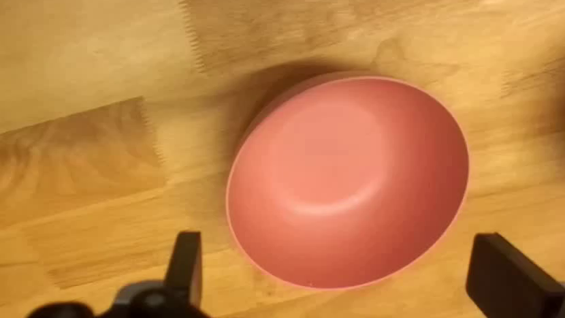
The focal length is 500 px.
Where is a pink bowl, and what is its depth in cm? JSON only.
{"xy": [350, 171], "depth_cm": 40.9}
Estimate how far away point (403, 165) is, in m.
0.400
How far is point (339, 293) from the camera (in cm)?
48.3
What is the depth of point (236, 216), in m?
0.364
